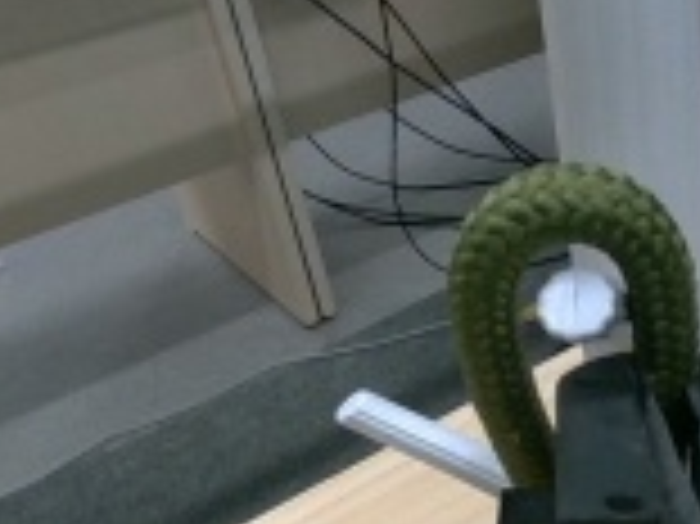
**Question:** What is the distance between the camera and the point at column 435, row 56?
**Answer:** Around 5.4 ft.

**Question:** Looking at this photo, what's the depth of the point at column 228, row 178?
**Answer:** Around 5.9 ft.

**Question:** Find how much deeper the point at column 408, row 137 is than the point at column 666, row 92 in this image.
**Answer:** Around 7.4 ft.

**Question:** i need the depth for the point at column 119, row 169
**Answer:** Around 5.0 ft.

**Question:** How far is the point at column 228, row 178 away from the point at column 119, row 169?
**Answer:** Around 1.0 ft.

